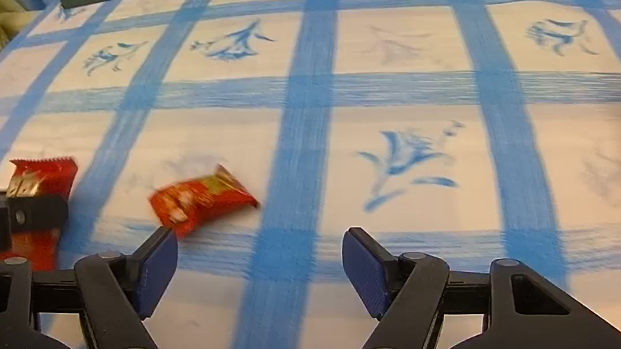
| grip width for the small red candy located at (200, 198) (cm) | 2.4 |
| the small red candy located at (200, 198) distance from lens (cm) | 20.2 |
| the small red candy located at (200, 198) len (cm) | 4.4 |
